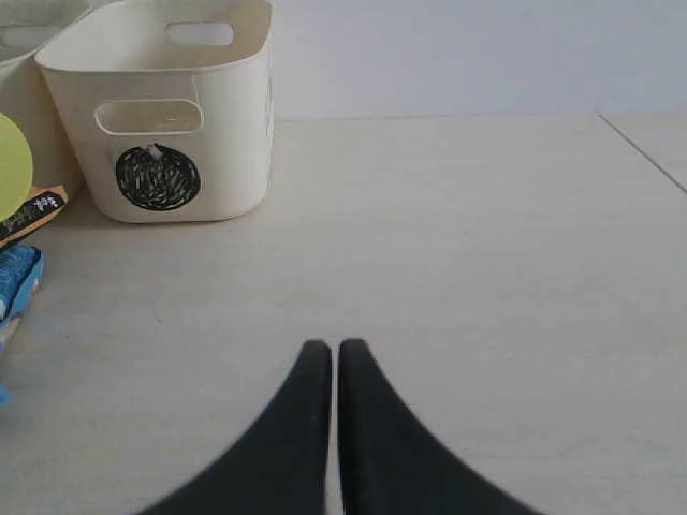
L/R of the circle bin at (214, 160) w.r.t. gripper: left
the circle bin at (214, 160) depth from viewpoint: 17.1 in
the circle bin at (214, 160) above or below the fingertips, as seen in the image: above
